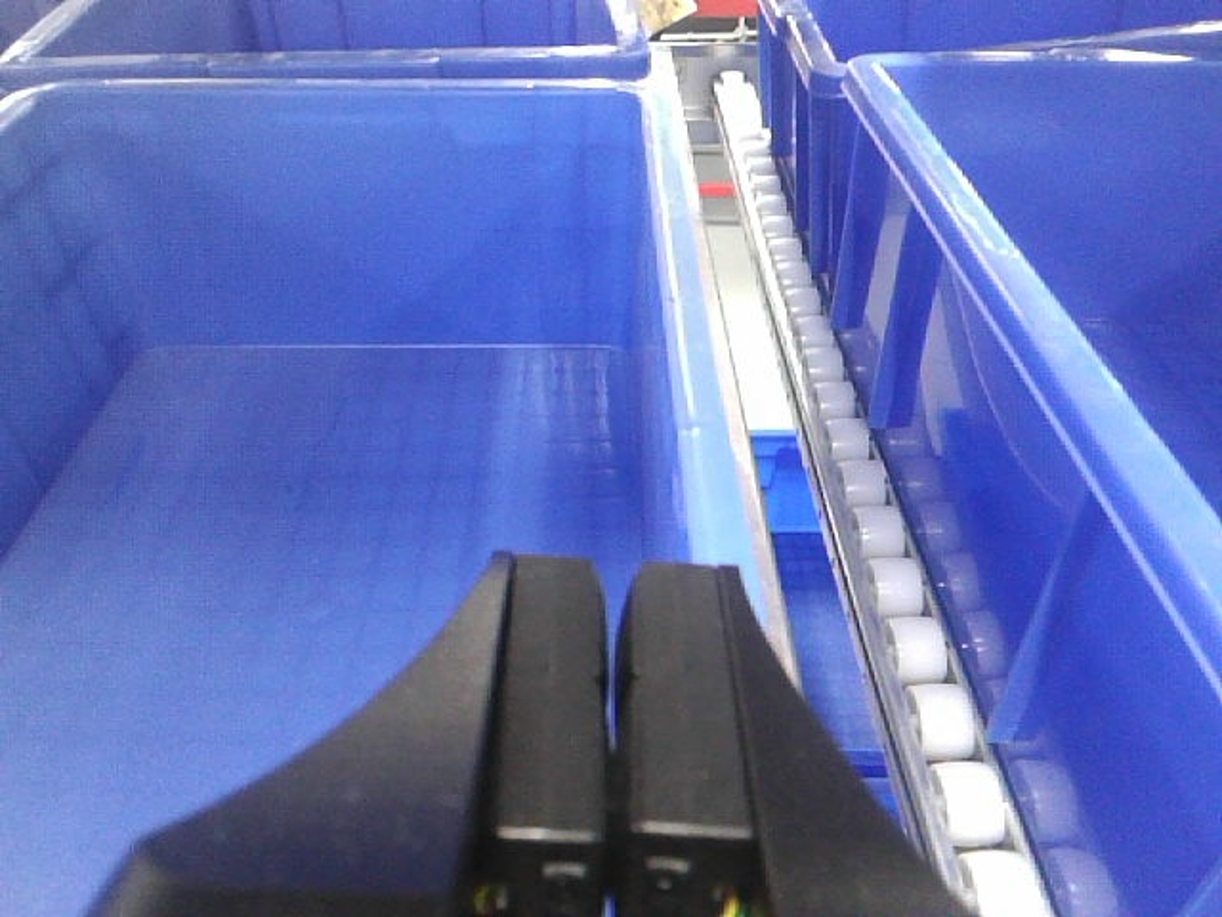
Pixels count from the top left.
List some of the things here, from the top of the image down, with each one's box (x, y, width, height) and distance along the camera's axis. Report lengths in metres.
1. blue plastic bin: [832, 53, 390, 864], 0.319 m
2. metal roller track: [714, 73, 340, 842], 0.644 m
3. blue plastic bin: [0, 82, 760, 835], 0.548 m

